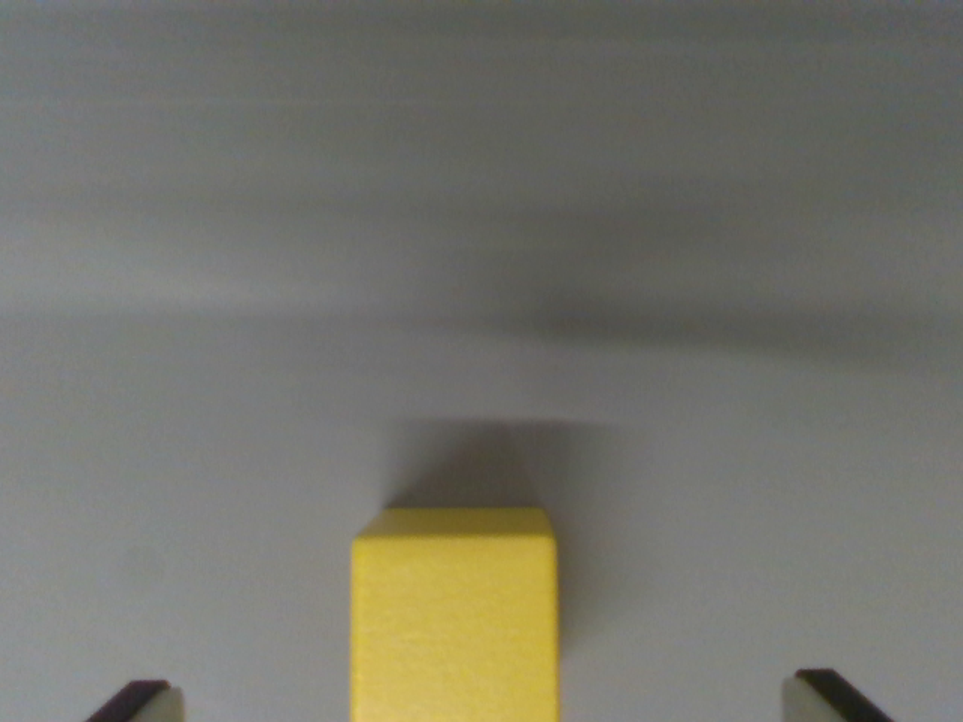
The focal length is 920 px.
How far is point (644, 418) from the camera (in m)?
0.236
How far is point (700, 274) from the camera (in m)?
0.234
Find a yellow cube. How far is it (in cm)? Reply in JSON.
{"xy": [453, 585], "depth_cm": 19.5}
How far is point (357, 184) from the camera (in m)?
0.234
